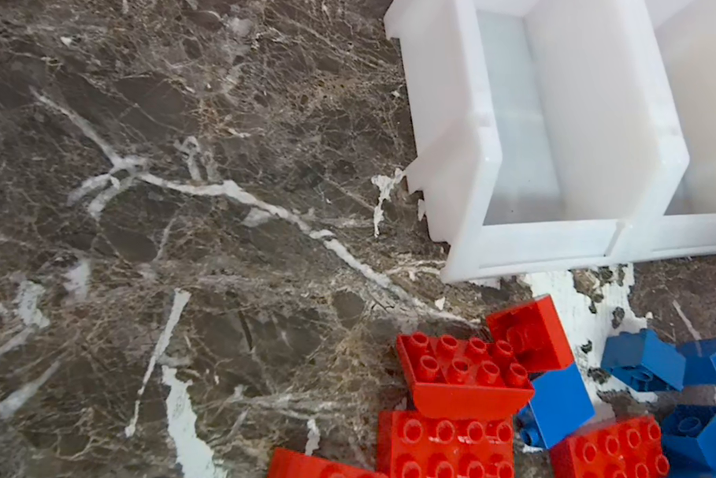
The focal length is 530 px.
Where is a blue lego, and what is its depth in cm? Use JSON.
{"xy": [559, 408], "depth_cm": 27.9}
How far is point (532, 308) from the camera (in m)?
0.264
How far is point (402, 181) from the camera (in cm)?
29.3
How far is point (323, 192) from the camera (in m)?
0.270
